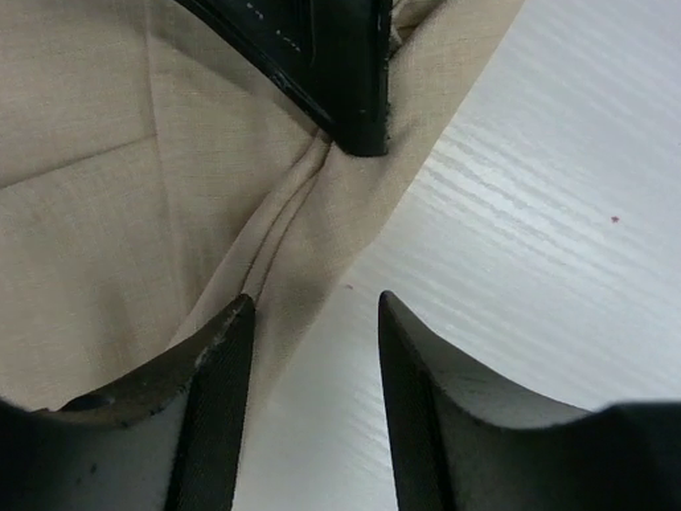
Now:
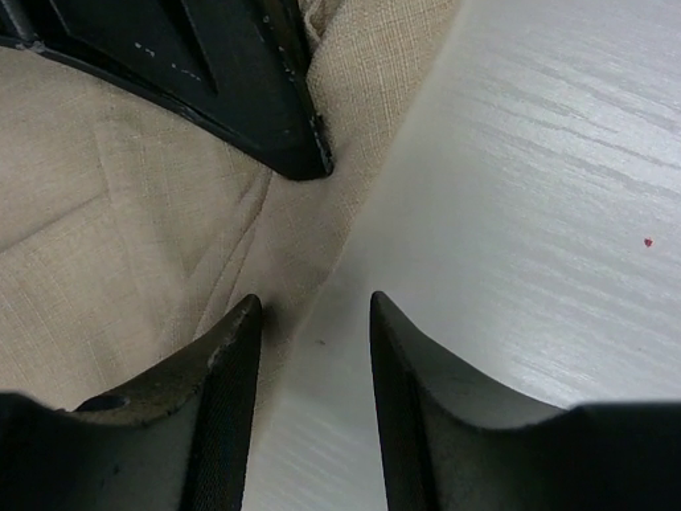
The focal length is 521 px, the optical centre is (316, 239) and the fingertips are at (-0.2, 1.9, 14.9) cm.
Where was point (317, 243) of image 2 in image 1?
[370, 212]
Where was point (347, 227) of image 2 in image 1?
[396, 200]
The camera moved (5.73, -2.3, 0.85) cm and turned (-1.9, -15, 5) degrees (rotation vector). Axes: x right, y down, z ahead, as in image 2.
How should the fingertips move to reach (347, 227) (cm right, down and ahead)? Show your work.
Match in image 1: (396, 200)
Lens distortion: small
Corrected for the turn = (396, 200) rotated by (1.9, 15, -5) degrees = (540, 165)
Parallax in x = 540 - 347 = 193 px
Pixels from centre = 540 - 316 = 224 px
Depth = (focal length * move right - pixels from centre * move ahead) / parallax = (521 * 5.73 - 224 * 0.85) / 193 = (2985.33 - 190.4) / 193 = 2794.93 / 193 = 14.5 cm
Right of the camera = (x - centre x) * depth / focal length = (347 - 316) * 14.5 / 521 = 0.9 cm
Down from the camera = (y - centre y) * depth / focal length = (227 - 239) * 14.5 / 521 = -0.3 cm
From the fingertips = (right, down, depth) - fingertips = (0.9, -0.3, 14.5) - (-0.2, 1.9, 14.9) = (1.1, -2.2, -0.4) cm
Between the fingers? maybe
